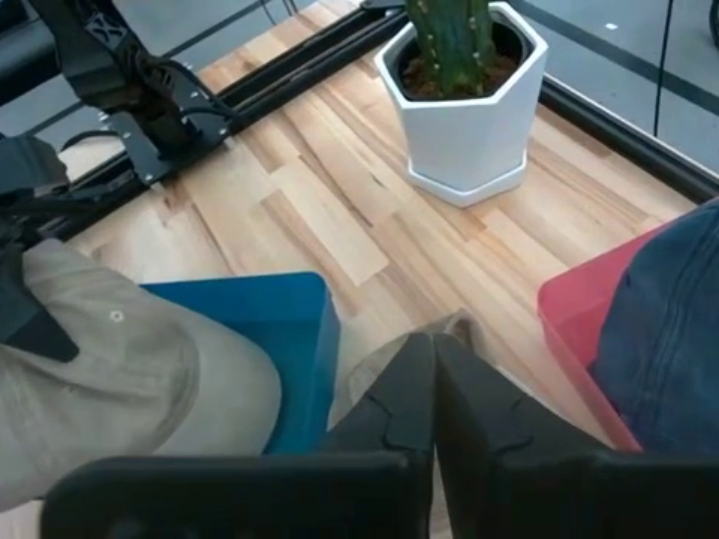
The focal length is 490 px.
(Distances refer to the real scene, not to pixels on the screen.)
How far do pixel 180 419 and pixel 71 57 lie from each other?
39.7 centimetres

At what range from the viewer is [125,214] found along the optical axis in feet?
2.07

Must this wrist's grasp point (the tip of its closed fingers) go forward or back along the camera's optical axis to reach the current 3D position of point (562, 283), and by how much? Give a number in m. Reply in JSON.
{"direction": "forward", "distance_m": 0.249}

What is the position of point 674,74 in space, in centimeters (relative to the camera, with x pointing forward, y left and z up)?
(177.0, -120.0, 74.4)

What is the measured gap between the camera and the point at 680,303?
283 mm

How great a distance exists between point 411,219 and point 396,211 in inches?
0.79

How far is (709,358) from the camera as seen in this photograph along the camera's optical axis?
0.27m

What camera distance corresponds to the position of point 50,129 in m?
0.78

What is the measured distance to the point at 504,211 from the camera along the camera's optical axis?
482mm

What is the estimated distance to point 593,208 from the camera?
1.501 ft

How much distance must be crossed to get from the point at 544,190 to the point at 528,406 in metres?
0.46

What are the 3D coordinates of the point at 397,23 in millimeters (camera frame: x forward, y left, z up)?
(685, -55, 349)

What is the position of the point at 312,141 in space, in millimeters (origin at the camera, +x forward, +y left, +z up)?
(612, 58, 160)

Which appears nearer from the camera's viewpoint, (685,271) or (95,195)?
(685,271)

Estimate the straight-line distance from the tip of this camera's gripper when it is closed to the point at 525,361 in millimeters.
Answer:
322

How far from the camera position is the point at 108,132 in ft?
2.38

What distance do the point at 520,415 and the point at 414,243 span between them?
428mm

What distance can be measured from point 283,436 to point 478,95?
1.094 ft

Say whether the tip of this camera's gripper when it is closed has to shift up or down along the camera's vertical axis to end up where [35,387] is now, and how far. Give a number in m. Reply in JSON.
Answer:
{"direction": "down", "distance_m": 0.056}

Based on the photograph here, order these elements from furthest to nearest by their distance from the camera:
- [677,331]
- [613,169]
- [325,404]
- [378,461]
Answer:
[613,169], [325,404], [677,331], [378,461]

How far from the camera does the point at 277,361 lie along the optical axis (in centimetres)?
45.8

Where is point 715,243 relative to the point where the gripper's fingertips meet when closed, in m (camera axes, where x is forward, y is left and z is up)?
(0.162, -0.191, 0.034)

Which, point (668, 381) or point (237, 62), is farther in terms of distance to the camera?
point (237, 62)

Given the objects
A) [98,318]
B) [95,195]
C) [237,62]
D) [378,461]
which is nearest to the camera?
[378,461]

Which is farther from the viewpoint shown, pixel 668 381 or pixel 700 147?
pixel 700 147

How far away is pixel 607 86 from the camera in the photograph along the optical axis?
1828 millimetres

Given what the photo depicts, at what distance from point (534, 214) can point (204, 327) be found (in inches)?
12.68
